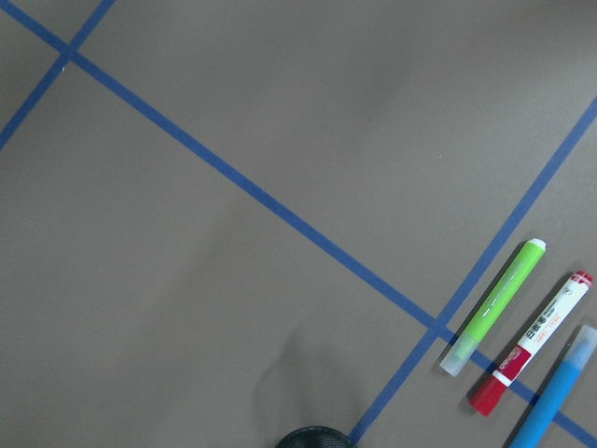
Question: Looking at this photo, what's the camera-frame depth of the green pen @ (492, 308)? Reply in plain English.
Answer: The depth is 0.351m.

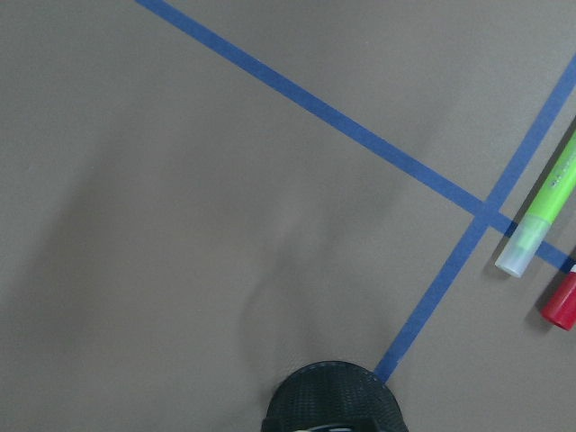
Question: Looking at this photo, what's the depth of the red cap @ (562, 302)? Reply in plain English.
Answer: The depth is 0.238m.

